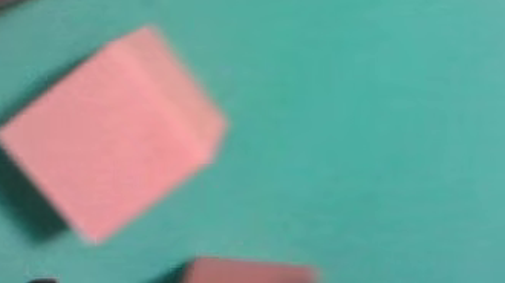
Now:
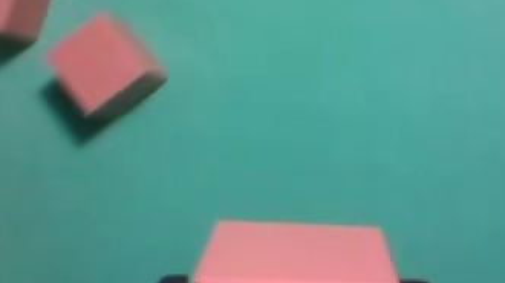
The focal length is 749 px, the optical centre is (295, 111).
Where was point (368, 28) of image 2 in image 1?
out of view
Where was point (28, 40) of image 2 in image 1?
out of view
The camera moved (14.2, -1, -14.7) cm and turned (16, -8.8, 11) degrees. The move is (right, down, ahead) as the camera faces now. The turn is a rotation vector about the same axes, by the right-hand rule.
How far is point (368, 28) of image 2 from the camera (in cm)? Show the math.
In image 1: out of view, so can't triangulate
Estimated depth: about 30.7 cm
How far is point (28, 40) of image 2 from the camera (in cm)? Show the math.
In image 1: out of view, so can't triangulate
Estimated depth: about 31.7 cm
